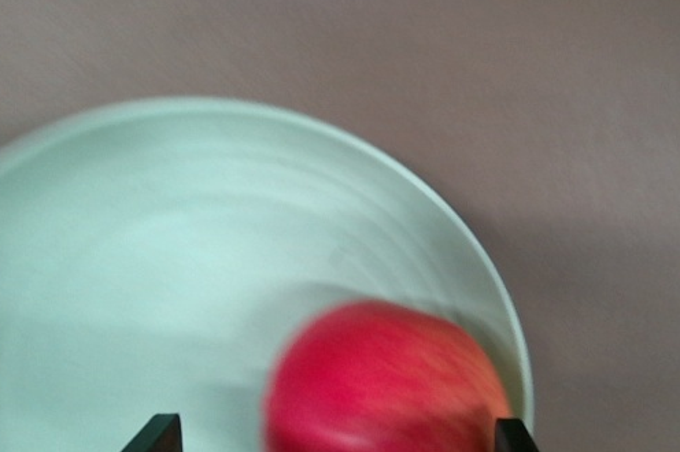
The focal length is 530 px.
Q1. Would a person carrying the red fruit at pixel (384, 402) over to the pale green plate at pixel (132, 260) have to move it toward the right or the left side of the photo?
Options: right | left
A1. left

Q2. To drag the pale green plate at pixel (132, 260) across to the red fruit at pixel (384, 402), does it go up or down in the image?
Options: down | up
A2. down

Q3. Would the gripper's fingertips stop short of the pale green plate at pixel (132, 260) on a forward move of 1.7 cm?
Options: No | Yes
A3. Yes

